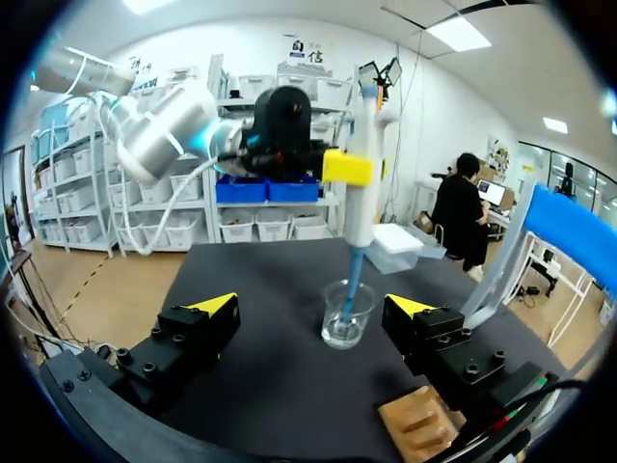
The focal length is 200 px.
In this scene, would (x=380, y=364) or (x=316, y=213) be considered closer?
(x=380, y=364)

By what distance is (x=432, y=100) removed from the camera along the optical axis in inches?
82.52

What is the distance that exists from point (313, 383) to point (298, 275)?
9.25 inches

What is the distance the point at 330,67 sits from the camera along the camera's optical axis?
1.73 metres

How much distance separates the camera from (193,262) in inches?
15.91

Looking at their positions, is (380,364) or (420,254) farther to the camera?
(420,254)

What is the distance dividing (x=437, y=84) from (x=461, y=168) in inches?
72.96

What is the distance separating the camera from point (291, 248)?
1.674ft

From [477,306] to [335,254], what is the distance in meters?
0.34

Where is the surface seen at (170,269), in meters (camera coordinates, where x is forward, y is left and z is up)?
(1.451, 1.261, -0.392)

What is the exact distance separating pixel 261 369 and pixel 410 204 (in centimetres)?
283.3

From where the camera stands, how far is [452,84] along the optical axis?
203.1 cm

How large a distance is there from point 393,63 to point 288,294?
1.69 meters

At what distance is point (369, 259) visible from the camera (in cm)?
47.5

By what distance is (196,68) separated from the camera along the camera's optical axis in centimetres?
113.8

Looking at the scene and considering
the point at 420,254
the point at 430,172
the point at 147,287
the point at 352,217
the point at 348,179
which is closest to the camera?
the point at 348,179

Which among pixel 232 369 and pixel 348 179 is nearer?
pixel 348 179

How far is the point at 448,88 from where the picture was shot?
6.720 feet

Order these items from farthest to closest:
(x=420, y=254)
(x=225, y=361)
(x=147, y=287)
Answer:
1. (x=147, y=287)
2. (x=420, y=254)
3. (x=225, y=361)

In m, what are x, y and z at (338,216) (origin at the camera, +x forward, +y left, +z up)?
(1.979, -0.256, 0.086)

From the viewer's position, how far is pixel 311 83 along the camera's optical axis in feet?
4.51

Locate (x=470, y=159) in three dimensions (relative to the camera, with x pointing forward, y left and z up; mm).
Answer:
(1195, -1261, 522)

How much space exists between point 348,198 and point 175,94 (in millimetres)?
285
